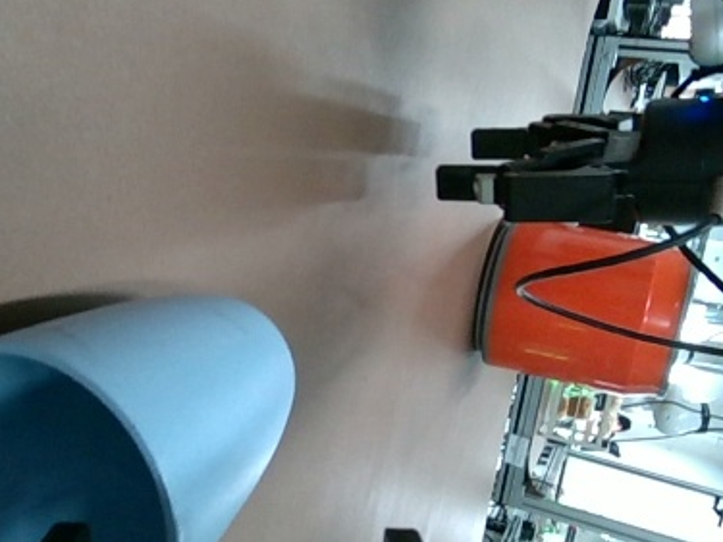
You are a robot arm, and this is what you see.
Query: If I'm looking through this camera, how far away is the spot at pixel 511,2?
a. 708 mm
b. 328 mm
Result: a
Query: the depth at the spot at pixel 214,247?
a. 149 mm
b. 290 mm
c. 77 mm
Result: b
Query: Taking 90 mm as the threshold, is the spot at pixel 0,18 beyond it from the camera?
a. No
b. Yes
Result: b
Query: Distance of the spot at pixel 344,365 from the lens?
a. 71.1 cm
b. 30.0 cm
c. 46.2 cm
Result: c
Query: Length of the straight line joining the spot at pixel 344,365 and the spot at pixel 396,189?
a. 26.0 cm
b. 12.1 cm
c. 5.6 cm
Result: b
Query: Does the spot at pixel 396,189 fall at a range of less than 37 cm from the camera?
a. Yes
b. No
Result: b
